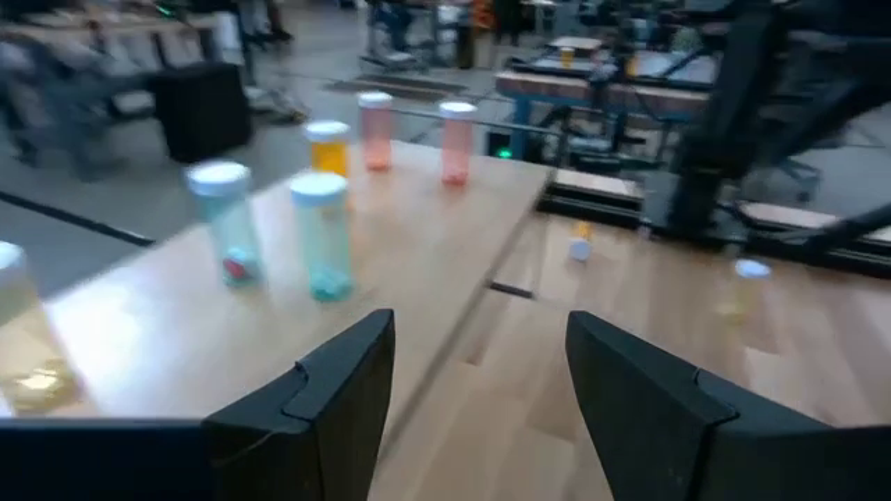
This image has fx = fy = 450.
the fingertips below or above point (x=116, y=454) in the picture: above
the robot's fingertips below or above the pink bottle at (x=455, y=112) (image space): below
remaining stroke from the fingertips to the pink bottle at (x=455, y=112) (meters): 0.271
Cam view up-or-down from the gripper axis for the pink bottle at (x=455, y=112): up
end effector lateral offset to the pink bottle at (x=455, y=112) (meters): 0.005 to the left
